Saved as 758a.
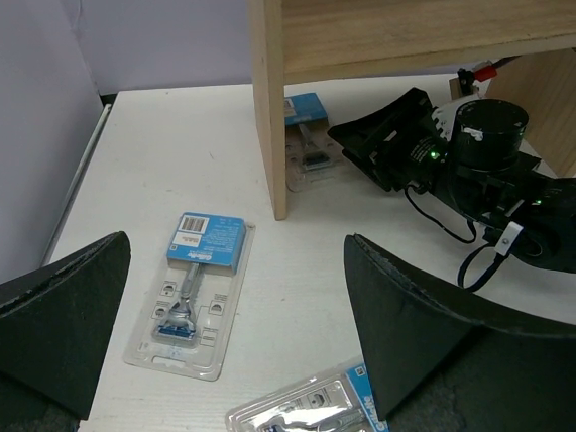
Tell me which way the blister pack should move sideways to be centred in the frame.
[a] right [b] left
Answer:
[a] right
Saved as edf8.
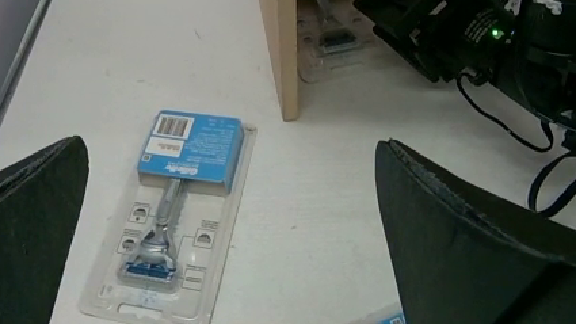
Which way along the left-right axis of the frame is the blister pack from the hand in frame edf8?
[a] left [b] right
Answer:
[a] left
